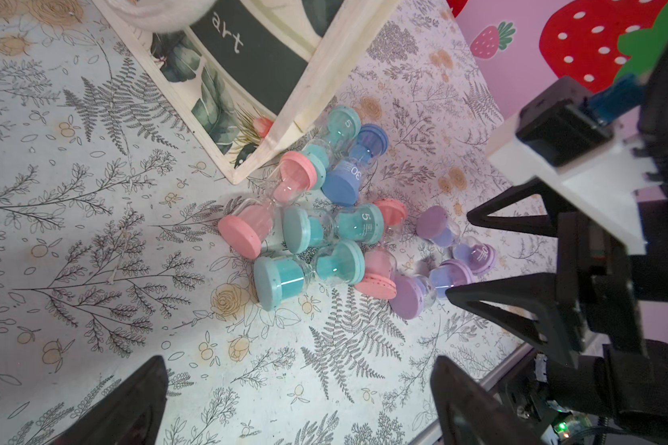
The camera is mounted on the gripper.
how much do i slide the jaws over and up or down so they're lined up on the bag handle
A rough figure will do. Reply in plain English.
Aligning the claw with the bag handle in the gripper frame takes 0.06 m to the left and 0.11 m up.

how far do the fingers have to go forward to get to the bag handle
A rough figure will do. Reply in plain English.
The remaining forward travel before the fingers are even with the bag handle is 0.10 m.

